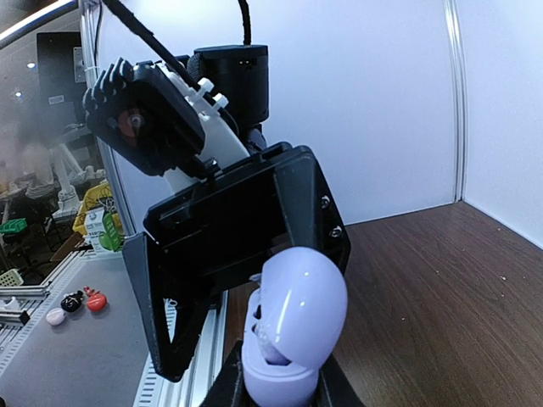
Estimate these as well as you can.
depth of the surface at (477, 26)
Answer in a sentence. The camera is 54.2 cm from the surface at (477, 26).
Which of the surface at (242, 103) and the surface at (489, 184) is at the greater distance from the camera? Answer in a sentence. That would be the surface at (489, 184).
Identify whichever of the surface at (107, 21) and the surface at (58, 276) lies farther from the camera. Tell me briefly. Probably the surface at (58, 276).
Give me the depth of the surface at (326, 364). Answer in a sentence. It's about 8.0 cm away.
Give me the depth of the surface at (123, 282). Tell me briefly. Estimated at 60.9 cm.
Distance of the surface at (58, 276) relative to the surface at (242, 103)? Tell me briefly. 81.6 cm or so.
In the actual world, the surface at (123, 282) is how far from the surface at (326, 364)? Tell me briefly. Roughly 66.8 cm in a straight line.
